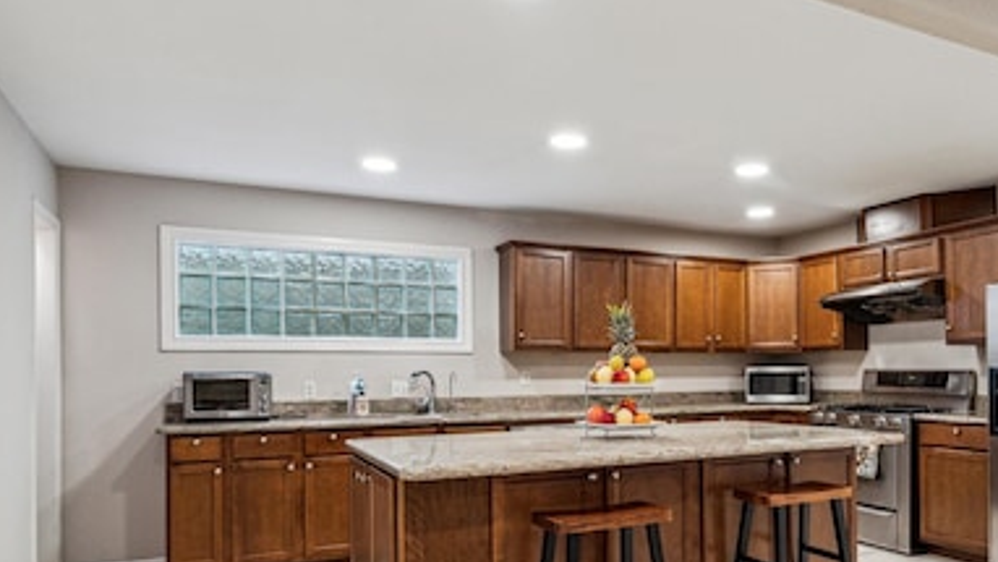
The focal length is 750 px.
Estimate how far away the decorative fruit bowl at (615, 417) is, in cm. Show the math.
Opposite edges: (580, 422), (658, 422)
Actual size ≈ 34.1 cm
Size in the image = 658 - 580 = 78 px
Depth = focal length · actual size / size in the image = 750 · 34.1 / 78 = 327.9 cm
